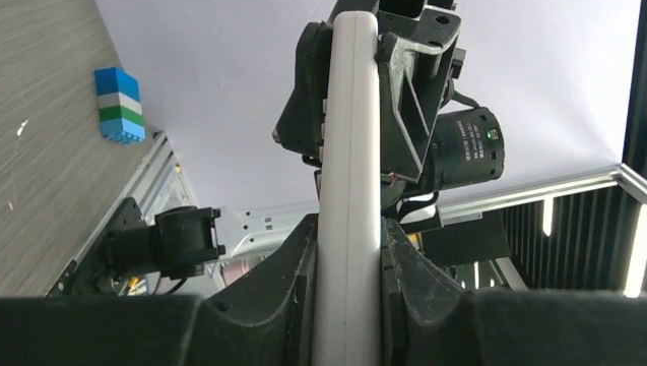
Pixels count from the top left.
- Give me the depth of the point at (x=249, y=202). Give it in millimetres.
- Maybe 928 millimetres.
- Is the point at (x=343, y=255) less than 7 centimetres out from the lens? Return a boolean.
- false
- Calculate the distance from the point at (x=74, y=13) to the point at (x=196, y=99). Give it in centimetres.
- Best guess: 23.1 centimetres.
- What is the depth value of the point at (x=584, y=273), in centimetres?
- Roughly 359.3 centimetres from the viewpoint.
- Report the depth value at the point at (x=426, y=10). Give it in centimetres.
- Roughly 23.8 centimetres.
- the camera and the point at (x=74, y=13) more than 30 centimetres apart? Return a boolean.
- true
